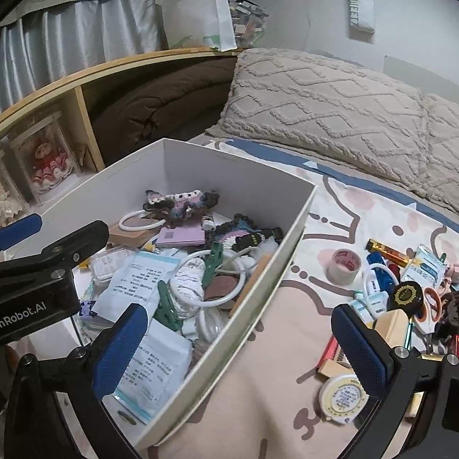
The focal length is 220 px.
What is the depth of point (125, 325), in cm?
8.3
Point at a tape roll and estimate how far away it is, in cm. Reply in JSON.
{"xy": [345, 263], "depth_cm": 27.4}
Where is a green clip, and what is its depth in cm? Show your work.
Location: (215, 257)
Edge pixels: (203, 286), (221, 244)
Span in the image = √((221 − 203)² + (286 − 244)²) = 46 px
Physical span ≈ 5.3 cm
Depth = focal length × physical span / span in the image = 220 × 5.3 / 46 = 25.3 cm
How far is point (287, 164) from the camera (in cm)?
44.7
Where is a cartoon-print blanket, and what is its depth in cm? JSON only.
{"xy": [262, 411], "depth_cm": 17.1}
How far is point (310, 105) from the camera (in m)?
0.508
